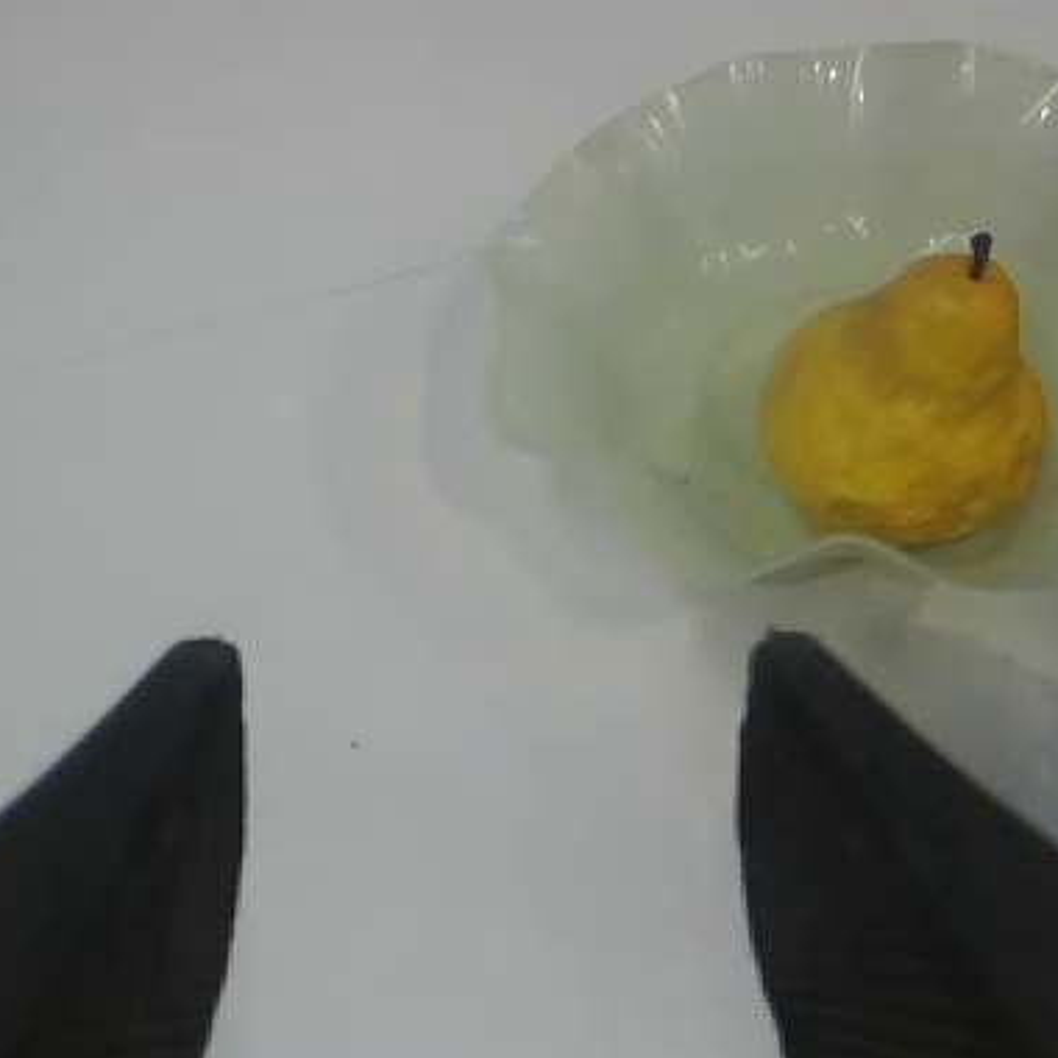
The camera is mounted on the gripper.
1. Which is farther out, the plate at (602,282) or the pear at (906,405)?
plate
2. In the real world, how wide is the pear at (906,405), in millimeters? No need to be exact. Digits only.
70
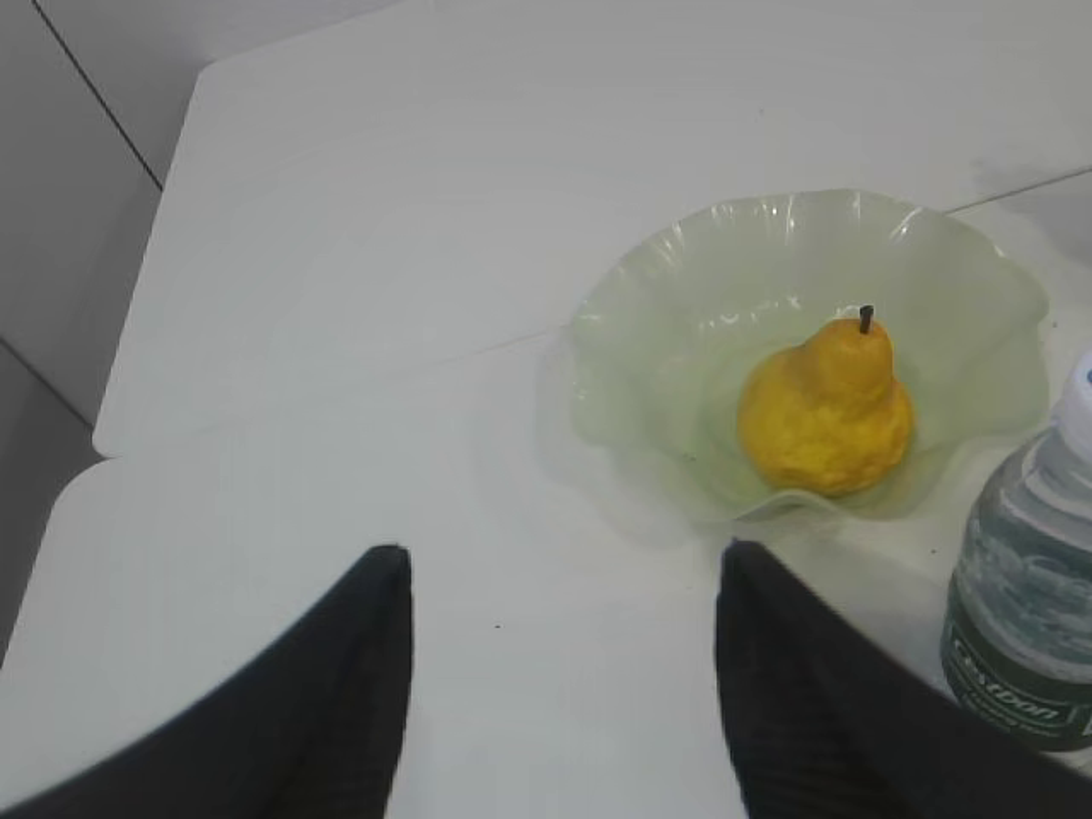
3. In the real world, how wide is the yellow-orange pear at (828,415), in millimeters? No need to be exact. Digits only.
72
